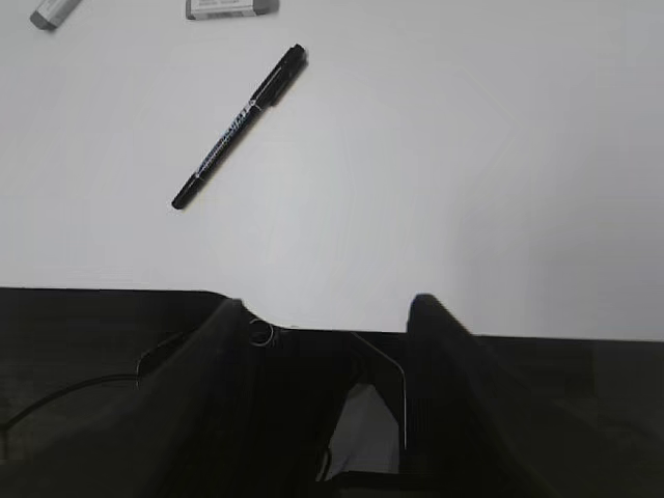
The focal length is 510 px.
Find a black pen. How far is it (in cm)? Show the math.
Location: (292, 62)
Endpoints: (176, 209), (303, 49)
Apparent size = sqrt((303 - 176)**2 + (209 - 49)**2) = 204 px
Actual size ~ 13.7 cm
Distance from the camera = focal length * actual size / apparent size = 510 * 13.7 / 204 = 34.2 cm
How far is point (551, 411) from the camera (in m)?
0.074
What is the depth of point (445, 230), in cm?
32.0
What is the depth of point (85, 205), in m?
0.365
